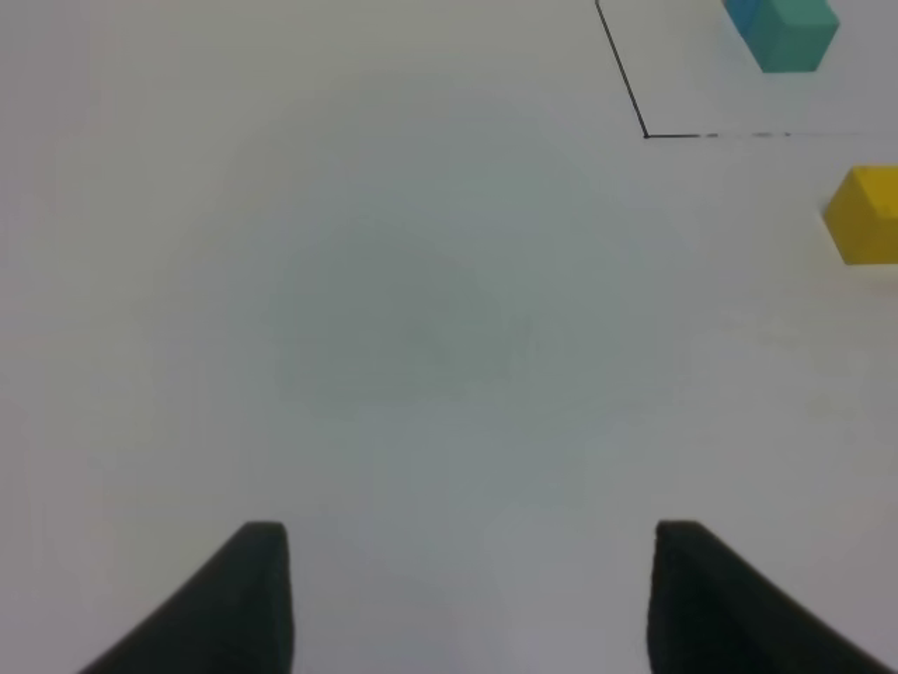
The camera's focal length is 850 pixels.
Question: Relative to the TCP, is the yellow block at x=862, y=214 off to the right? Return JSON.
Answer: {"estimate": true}

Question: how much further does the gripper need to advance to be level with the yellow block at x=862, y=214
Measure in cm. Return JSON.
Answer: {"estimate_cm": 35.7}

